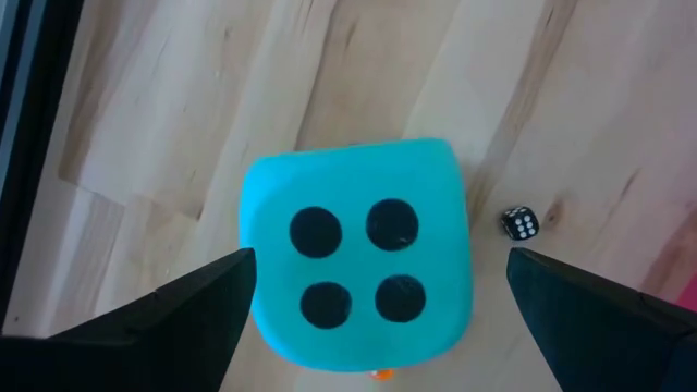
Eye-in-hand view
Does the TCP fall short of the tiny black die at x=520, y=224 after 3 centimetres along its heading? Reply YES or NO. YES
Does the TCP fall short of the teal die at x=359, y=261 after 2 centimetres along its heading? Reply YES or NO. NO
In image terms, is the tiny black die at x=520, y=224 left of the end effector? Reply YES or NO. NO
